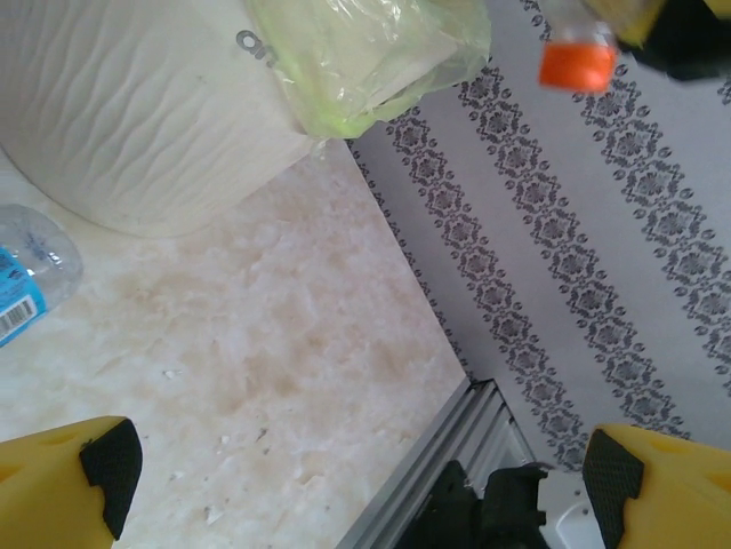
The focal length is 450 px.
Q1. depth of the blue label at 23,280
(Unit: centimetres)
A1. 25.2 centimetres

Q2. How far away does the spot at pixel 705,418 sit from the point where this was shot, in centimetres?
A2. 62.2 centimetres

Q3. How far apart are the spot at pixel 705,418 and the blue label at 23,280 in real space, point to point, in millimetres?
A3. 795 millimetres

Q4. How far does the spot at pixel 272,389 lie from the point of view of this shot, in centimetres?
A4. 43.6 centimetres

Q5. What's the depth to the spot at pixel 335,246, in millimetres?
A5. 598 millimetres

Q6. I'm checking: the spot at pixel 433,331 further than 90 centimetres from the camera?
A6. nope

